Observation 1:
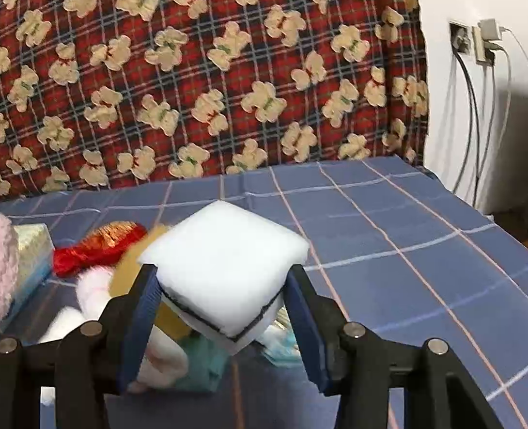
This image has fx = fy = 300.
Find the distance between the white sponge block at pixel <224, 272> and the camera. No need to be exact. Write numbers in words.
eleven centimetres
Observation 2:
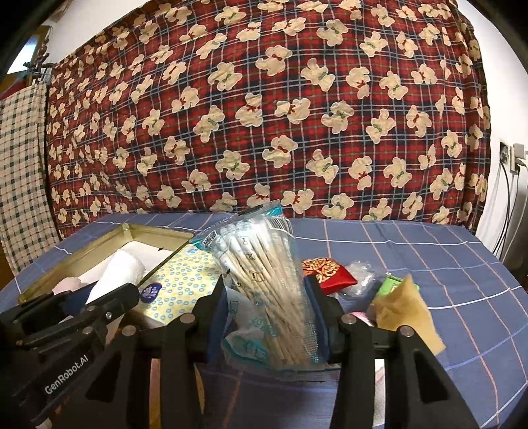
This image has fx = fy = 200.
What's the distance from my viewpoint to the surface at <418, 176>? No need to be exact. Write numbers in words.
thirty-eight centimetres
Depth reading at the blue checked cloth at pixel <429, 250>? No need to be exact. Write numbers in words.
thirty centimetres
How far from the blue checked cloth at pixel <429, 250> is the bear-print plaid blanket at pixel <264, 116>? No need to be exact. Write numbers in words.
forty-three centimetres
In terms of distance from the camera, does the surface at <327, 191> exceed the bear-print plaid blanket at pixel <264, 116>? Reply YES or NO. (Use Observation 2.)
YES
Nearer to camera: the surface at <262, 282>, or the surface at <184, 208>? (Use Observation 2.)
the surface at <262, 282>
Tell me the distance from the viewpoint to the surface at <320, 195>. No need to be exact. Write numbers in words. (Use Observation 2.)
forty-five centimetres
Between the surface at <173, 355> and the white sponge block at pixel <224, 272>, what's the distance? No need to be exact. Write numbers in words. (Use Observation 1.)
eight centimetres
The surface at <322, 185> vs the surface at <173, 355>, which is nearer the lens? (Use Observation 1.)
the surface at <173, 355>
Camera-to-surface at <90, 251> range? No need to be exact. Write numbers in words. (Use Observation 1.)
twenty-seven centimetres
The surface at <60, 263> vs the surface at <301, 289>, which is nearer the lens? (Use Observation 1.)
the surface at <301, 289>
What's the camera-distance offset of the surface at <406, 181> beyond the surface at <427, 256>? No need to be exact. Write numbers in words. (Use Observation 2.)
eleven centimetres
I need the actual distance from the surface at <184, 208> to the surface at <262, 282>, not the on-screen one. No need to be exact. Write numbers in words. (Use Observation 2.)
forty-seven centimetres
